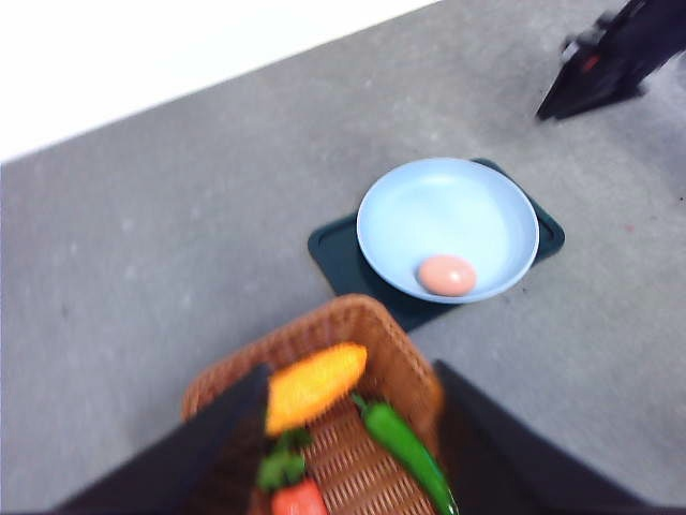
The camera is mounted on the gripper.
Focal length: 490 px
The basket near [391, 355] is how far from the egg near [447, 275] in centimeters? Format: JSON

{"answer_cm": 11.1}

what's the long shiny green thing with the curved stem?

It looks like a green chili pepper, probably a toy one.

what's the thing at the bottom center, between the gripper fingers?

It's a brown basket holding toy-like vegetables.

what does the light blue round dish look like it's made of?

It looks like smooth, hard plastic.

